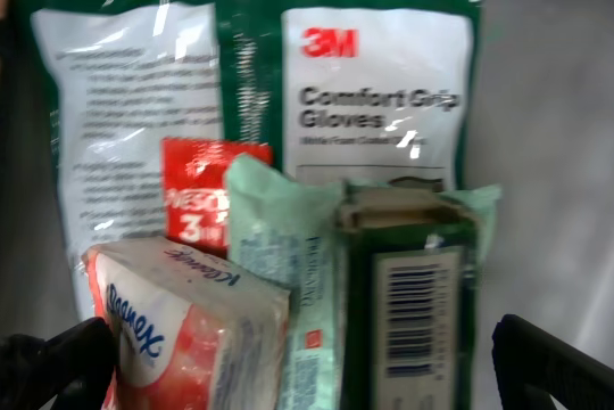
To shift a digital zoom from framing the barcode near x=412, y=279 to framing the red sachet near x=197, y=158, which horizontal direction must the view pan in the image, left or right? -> left
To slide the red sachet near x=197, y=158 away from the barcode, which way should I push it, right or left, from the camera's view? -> left
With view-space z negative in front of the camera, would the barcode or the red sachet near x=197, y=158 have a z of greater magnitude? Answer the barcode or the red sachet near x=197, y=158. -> the red sachet
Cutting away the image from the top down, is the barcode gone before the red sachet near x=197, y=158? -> no
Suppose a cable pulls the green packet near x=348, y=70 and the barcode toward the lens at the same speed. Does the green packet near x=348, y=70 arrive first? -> no
